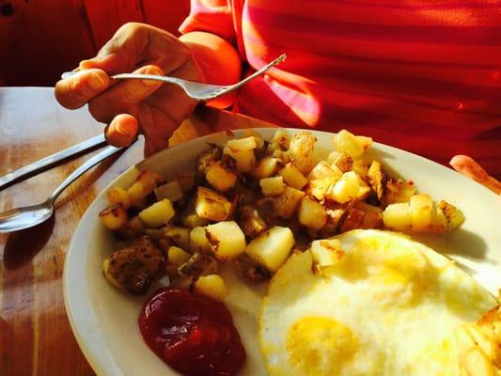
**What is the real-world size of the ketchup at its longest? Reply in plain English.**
Somewhere around 5.8 cm.

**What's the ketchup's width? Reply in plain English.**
roughly 3.9 cm

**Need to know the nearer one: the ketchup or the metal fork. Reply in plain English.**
The nearer one is the ketchup.

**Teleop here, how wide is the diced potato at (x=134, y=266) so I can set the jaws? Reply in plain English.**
Around 2.6 cm across.

